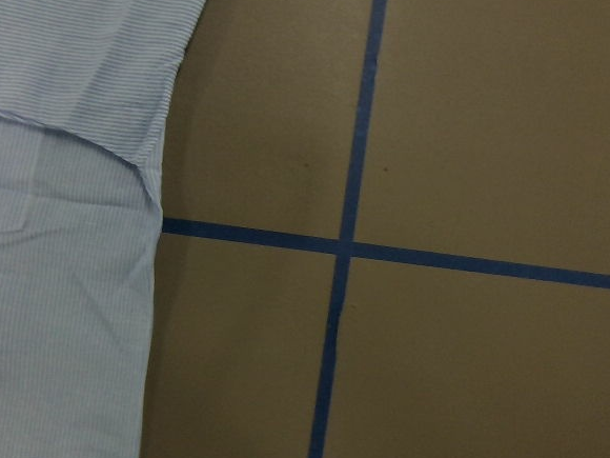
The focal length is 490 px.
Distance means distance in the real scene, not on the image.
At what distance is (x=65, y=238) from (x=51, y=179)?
1.48 inches

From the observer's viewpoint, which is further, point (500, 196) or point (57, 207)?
point (500, 196)

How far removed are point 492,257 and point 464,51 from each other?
0.477 feet

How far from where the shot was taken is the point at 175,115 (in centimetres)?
31.4

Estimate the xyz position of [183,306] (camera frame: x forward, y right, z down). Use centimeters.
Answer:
(30.9, -7.8, 5.0)

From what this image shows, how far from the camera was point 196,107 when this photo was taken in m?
0.315

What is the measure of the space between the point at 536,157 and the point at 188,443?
306mm

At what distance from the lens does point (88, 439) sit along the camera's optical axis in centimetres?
29.5

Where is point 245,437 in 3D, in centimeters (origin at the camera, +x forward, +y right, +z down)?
(31.1, -3.8, 13.4)

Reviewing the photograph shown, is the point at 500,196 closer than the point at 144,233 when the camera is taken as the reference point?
No

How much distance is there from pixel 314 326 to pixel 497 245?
5.52 inches

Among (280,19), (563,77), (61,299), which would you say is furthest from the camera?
(563,77)

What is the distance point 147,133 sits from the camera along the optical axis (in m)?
0.308

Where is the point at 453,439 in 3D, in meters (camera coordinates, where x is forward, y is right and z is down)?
(0.331, 0.102, 0.144)

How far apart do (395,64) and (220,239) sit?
16.8cm

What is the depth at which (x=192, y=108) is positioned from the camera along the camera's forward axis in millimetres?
315

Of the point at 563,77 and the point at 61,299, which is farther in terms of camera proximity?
the point at 563,77

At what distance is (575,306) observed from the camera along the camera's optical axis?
0.348 m

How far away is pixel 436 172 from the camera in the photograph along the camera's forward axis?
0.337m

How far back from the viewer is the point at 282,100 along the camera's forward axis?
1.060 ft

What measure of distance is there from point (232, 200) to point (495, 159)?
18.5 centimetres

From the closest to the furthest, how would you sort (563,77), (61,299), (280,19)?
1. (61,299)
2. (280,19)
3. (563,77)

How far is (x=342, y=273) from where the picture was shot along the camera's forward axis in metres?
0.325
